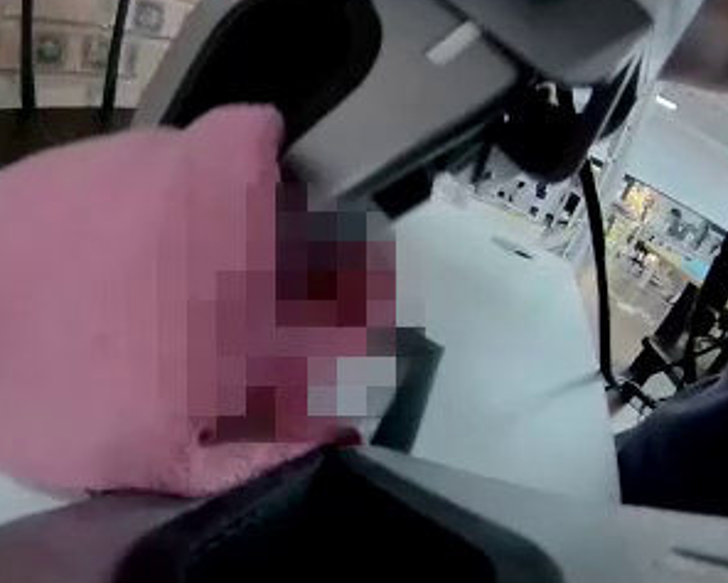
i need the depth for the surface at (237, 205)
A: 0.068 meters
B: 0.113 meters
A
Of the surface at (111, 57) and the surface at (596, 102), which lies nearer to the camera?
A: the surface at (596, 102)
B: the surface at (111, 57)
A
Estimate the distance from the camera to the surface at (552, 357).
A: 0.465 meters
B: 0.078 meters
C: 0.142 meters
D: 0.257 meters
D
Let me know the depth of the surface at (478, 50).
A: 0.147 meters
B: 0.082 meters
B
